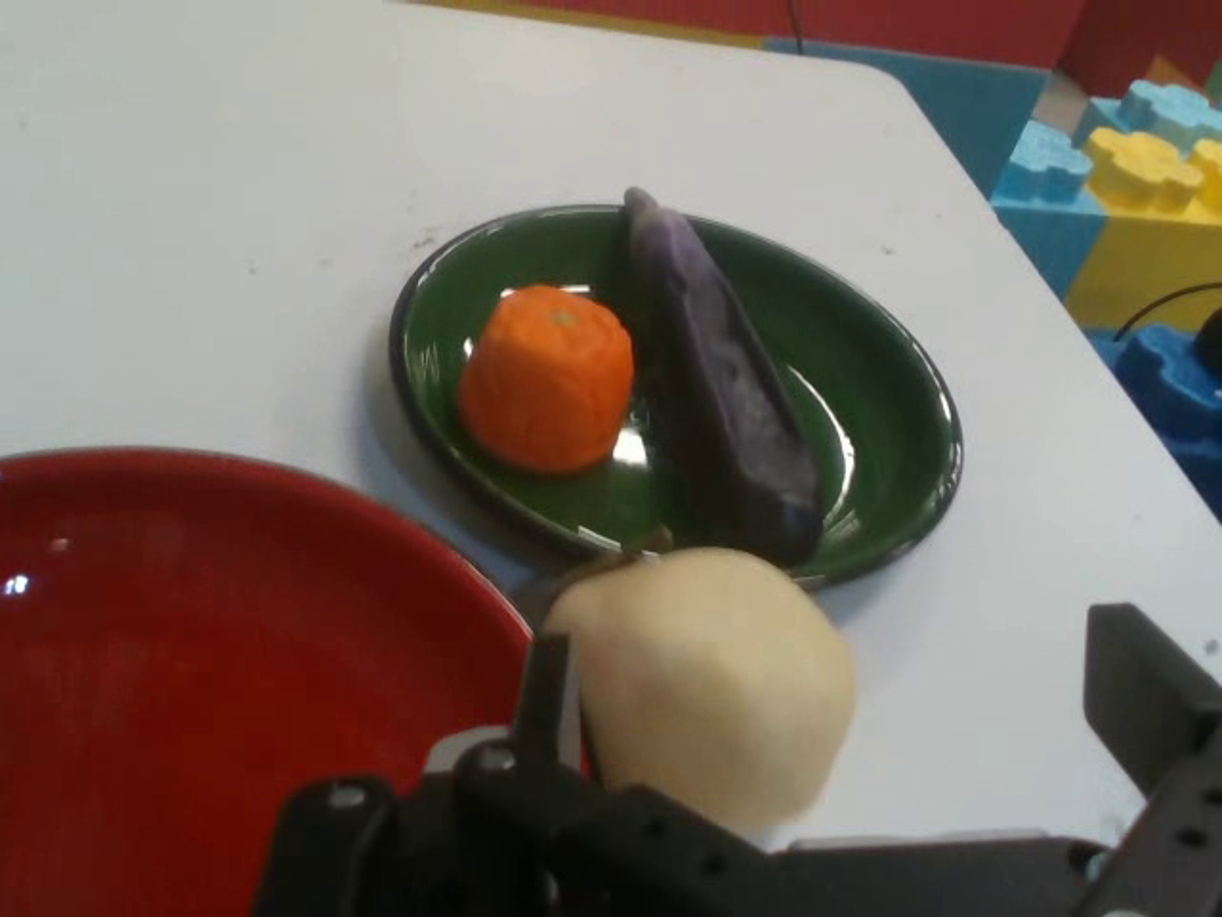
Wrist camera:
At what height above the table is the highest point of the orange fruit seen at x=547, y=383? It reaches 5.1 centimeters.
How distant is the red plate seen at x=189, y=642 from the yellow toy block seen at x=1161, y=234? It comes to 128.5 centimeters.
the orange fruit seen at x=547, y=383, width I'd say 6.0 centimeters.
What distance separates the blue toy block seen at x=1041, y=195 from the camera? I'd say 128.2 centimeters.
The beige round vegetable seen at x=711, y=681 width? 7.6 centimeters
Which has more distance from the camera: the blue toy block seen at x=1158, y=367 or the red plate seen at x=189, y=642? That would be the blue toy block.
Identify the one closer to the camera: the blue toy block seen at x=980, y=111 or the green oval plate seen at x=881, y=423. The green oval plate is the nearer one.
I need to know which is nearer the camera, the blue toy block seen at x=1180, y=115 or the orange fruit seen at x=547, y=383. The orange fruit is nearer the lens.
